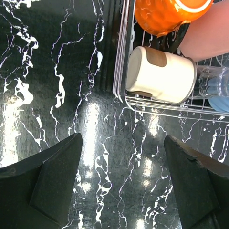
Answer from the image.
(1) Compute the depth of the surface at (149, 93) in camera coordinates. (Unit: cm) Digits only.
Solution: 26.4
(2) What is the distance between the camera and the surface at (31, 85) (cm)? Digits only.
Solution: 28.8
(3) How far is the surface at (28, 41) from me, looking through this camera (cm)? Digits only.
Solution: 27.9
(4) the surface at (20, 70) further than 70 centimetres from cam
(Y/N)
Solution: N.
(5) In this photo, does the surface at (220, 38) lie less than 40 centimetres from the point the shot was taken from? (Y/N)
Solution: Y.
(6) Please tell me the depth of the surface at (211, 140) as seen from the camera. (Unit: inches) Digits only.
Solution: 16.2
